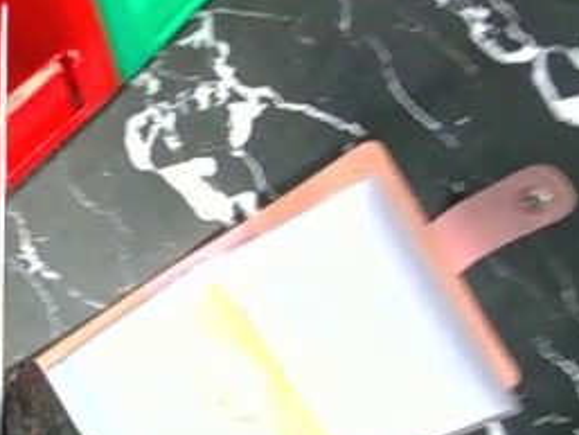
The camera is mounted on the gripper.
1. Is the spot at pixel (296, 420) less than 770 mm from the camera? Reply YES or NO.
YES.
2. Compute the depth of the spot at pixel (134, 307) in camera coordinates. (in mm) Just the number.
329
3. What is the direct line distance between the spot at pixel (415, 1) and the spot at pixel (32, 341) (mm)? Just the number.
197
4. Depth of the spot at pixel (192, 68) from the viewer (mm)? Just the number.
356
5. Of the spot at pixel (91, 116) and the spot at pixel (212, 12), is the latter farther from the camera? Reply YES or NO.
YES.
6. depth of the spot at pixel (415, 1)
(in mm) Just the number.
401
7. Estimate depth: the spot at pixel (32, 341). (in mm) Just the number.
319
